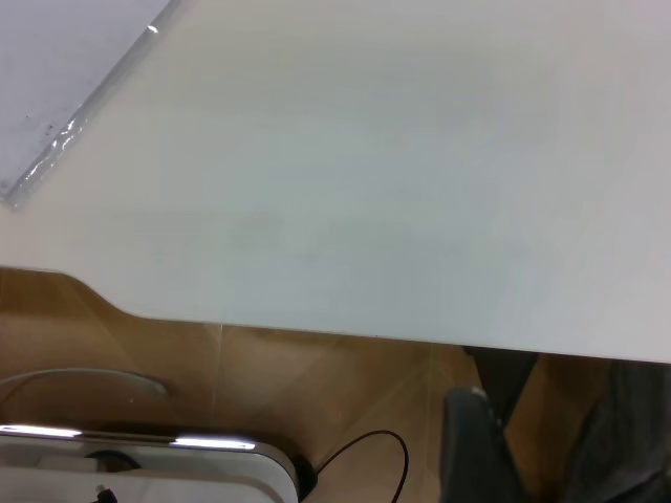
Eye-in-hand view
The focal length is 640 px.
the bag at (63, 94) distance from viewpoint: 42.9 cm
pixel (338, 435) distance from the bag at (63, 94): 78.9 cm
larger camera distance pixel (608, 187) or pixel (541, 400): pixel (541, 400)
true distance pixel (541, 400) to pixel (236, 293): 80.2 cm
pixel (17, 194) depth estimate: 42.1 cm
